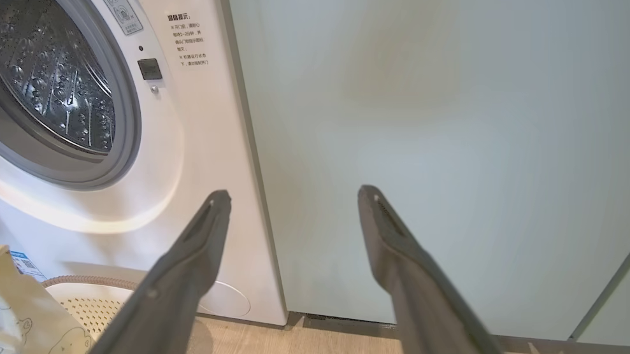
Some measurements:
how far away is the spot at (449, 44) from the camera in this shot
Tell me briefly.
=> It's 251 millimeters away.
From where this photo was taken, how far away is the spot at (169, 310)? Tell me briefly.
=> About 67 millimeters.
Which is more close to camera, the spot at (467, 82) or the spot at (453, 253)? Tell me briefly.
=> The spot at (467, 82) is nearer the lens.
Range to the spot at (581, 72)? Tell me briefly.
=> It's 251 millimeters away.
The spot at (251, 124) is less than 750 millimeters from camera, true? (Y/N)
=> Y
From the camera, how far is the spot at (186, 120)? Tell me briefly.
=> Its depth is about 327 millimeters.
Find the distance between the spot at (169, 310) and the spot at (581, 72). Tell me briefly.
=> ~328 millimeters
